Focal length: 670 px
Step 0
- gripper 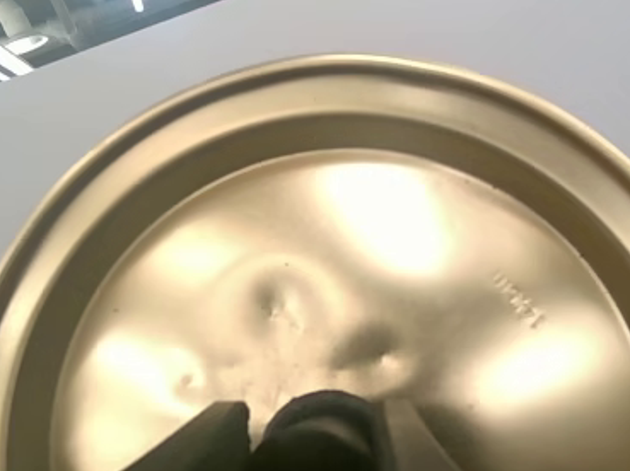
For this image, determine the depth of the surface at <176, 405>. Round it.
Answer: 15 cm.
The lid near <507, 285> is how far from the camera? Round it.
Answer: 15 cm.
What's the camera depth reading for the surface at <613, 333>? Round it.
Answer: 14 cm.
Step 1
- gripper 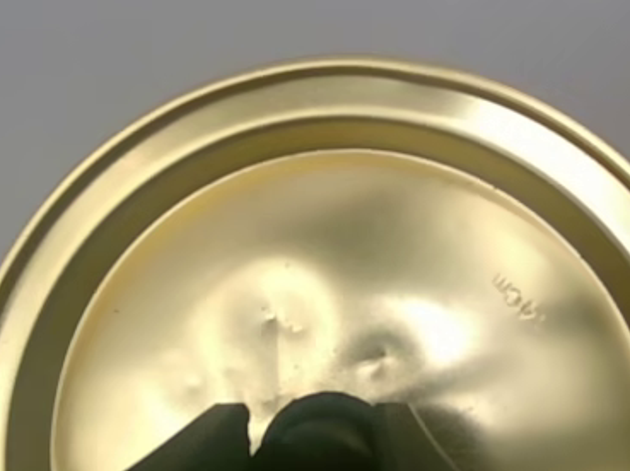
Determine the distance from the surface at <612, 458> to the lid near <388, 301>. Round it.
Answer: 6 cm.
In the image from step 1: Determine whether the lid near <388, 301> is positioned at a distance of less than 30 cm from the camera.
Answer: Yes.
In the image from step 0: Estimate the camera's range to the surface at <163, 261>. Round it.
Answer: 16 cm.
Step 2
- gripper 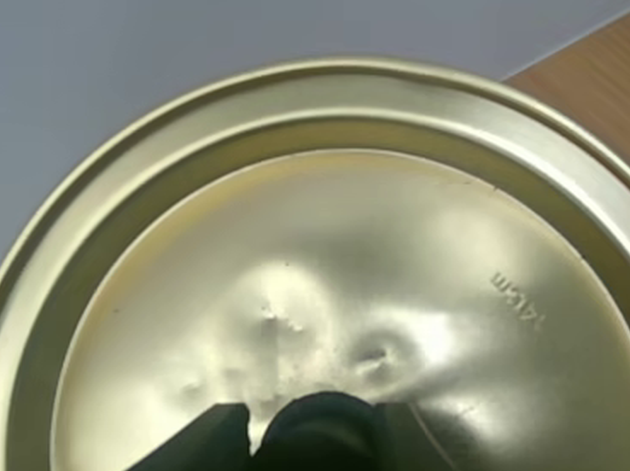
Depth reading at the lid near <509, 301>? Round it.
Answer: 14 cm.
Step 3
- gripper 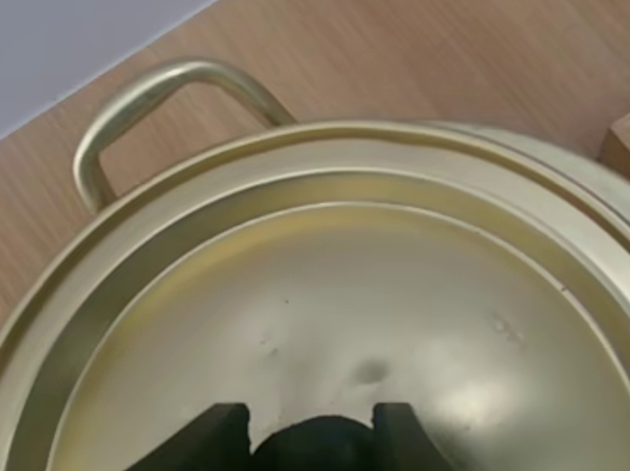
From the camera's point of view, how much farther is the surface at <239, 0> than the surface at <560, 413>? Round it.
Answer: 15 cm.
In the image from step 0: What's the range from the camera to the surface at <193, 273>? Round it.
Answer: 16 cm.
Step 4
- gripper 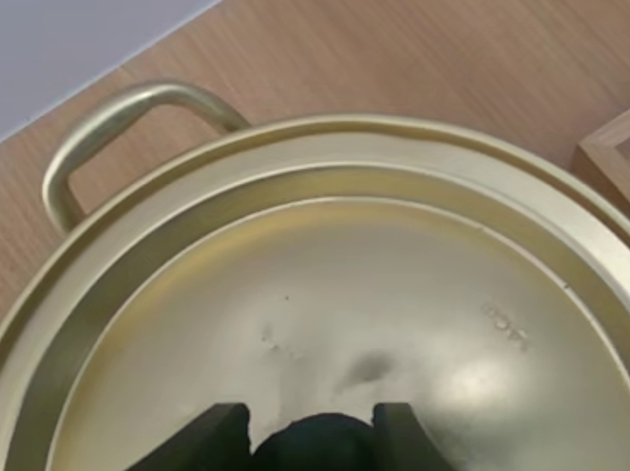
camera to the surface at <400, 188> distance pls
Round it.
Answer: 16 cm.
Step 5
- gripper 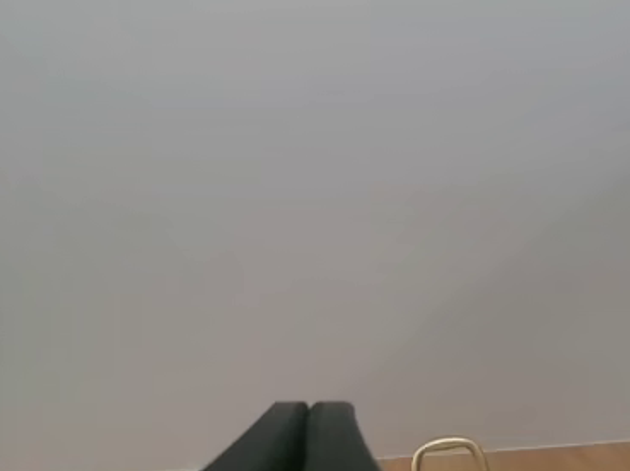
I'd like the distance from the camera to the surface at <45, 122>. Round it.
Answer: 49 cm.
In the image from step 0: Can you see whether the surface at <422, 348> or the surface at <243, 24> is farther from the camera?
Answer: The surface at <243, 24>.
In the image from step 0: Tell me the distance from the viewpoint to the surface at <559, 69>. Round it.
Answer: 49 cm.
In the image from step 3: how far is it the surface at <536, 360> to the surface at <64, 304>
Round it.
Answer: 11 cm.
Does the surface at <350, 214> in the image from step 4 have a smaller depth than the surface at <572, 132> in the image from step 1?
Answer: No.
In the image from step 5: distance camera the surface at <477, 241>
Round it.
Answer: 51 cm.
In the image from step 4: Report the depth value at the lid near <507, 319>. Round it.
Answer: 15 cm.
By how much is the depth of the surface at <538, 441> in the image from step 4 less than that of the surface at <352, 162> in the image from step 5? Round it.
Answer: 36 cm.
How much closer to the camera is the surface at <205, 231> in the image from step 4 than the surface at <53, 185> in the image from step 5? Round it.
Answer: 34 cm.
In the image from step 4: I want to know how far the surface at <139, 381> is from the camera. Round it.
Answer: 16 cm.
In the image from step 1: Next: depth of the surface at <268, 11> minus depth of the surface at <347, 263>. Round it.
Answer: 12 cm.
